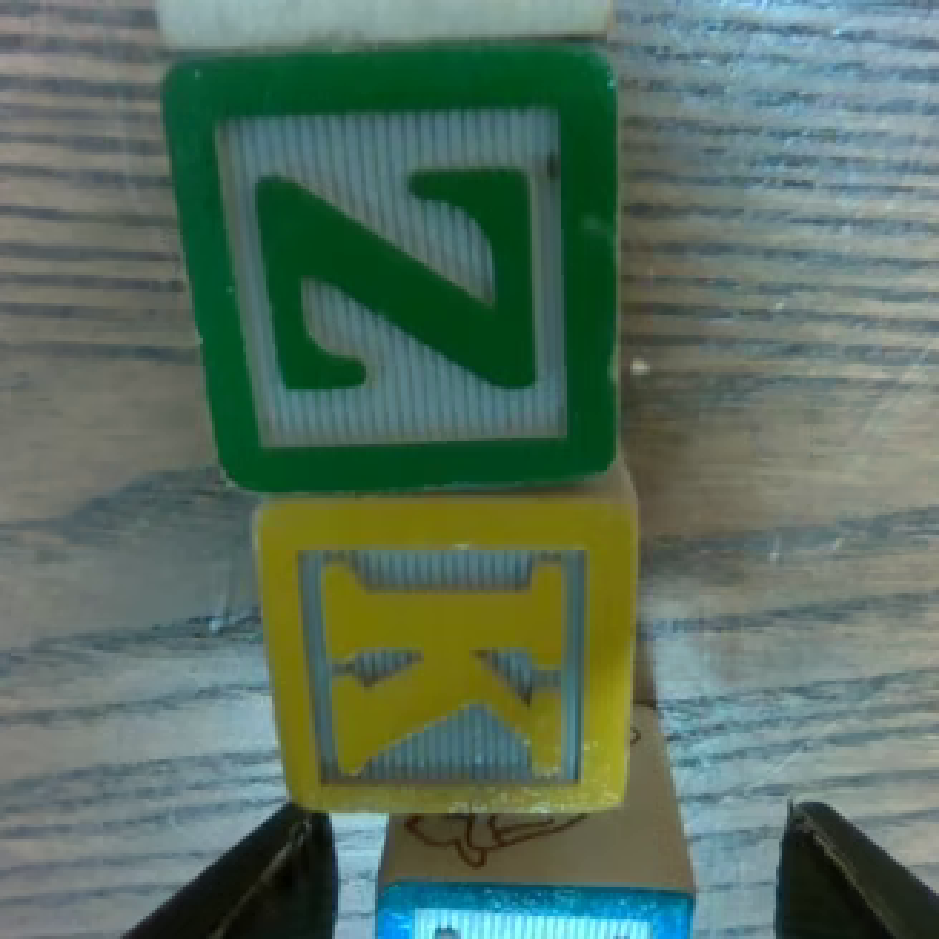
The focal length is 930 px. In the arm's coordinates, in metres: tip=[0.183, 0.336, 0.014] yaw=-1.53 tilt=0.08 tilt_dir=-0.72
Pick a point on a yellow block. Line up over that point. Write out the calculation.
Yellow block: at (450, 599)
Going straight down, the gripper lands at: (551, 853)
Offset right in the picture ≈ -0.009 m
Offset up in the picture ≈ 0.033 m
Picture right, in the arm's axes = (cos(yaw), sin(yaw)) = (cos(-1.53), sin(-1.53)) = (0.041, -0.999)
Picture up, in the arm's axes = (-sin(yaw), cos(yaw)) = (0.999, 0.041)
Move = offset right · picture right + offset up · picture up = -0.009 · (0.041, -0.999) + 0.033 · (0.999, 0.041) = (0.033, 0.010) m
Target = tip + move = (0.183, 0.336) + (0.033, 0.010) = (0.216, 0.346) m
Length of the move = √(0.033² + 0.010²) = 0.034 m
Lined up before moving (within 0.02 m)? 0.034 ≥ 0.02, so no
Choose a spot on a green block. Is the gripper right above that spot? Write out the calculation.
Green block: at (399, 173)
Going straight down, the gripper lands at: (551, 853)
Offset right in the picture ≈ -0.011 m
Offset up in the picture ≈ 0.066 m
Picture right, in the arm's axes = (cos(yaw), sin(yaw)) = (cos(-1.53), sin(-1.53)) = (0.041, -0.999)
Picture up, in the arm's axes = (-sin(yaw), cos(yaw)) = (0.999, 0.041)
Move = offset right · picture right + offset up · picture up = -0.011 · (0.041, -0.999) + 0.066 · (0.999, 0.041) = (0.065, 0.014) m
Target = tip + move = (0.183, 0.336) + (0.065, 0.014) = (0.248, 0.350) m
Length of the move = √(0.065² + 0.014²) = 0.066 m
Lined up (within 0.02 m)? 0.066 ≥ 0.02, so no
